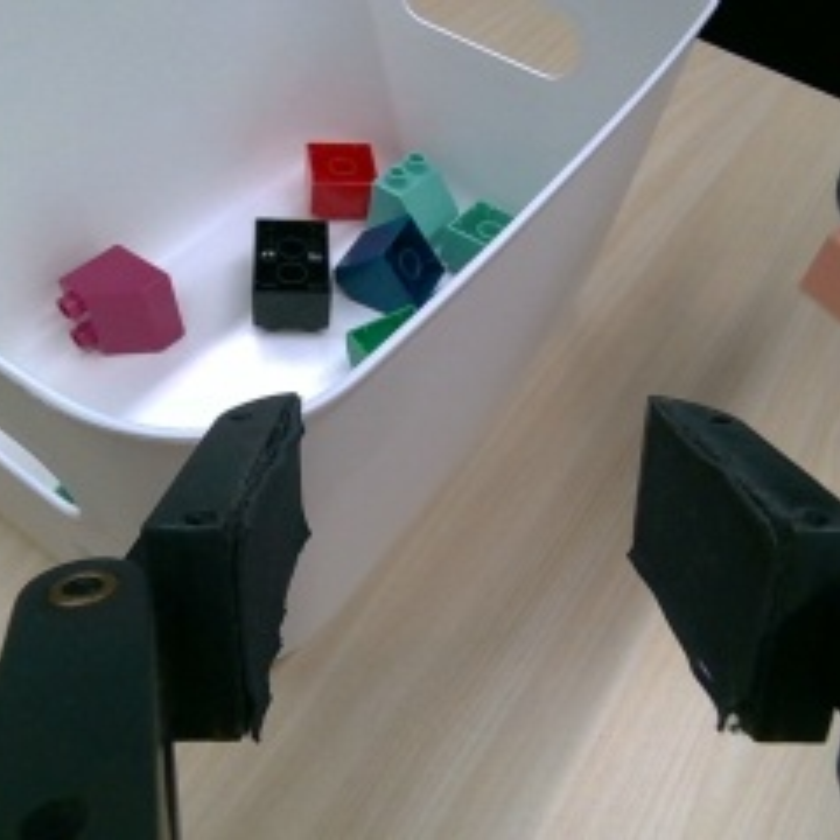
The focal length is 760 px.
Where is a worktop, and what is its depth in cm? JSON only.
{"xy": [544, 579], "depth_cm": 27.6}
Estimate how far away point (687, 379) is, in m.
0.342
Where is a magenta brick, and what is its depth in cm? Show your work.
Pixel: (120, 299)
Endpoints: (70, 325), (171, 285)
Apparent size = sqrt((171 - 70)^2 + (325 - 285)^2) = 109 px
Physical size ≈ 4.3 cm
Distance from the camera = focal length * physical size / apparent size = 760 * 4.3 / 109 = 30.0 cm
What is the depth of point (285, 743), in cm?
23.3
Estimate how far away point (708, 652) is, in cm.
8.6
